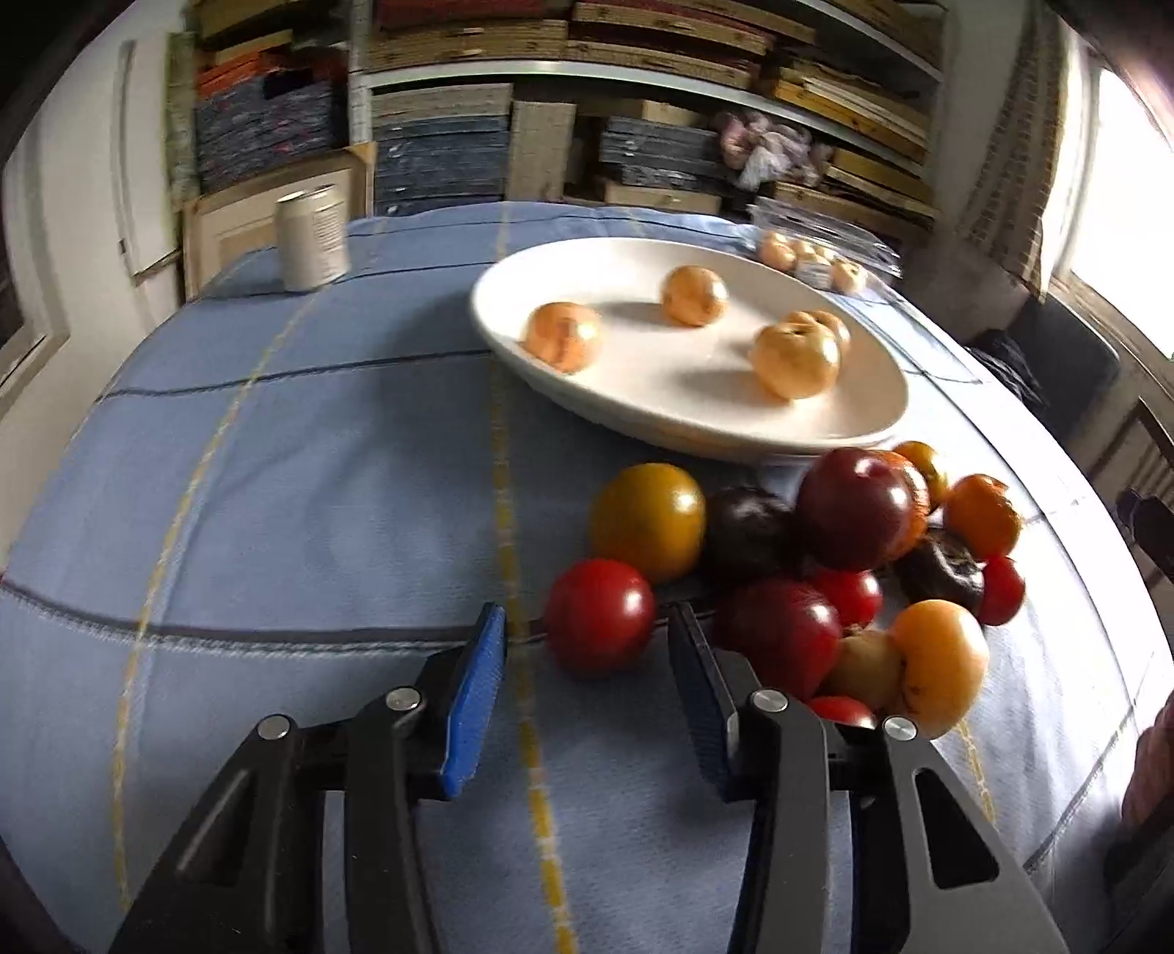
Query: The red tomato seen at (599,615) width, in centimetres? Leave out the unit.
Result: 3.0
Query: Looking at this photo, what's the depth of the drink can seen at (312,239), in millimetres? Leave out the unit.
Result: 273
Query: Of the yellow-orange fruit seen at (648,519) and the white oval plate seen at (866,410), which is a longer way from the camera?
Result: white oval plate
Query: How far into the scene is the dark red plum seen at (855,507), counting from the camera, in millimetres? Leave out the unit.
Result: 116
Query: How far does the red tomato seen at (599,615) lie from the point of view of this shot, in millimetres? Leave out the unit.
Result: 112
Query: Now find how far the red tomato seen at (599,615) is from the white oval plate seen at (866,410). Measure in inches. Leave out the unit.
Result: 7.8
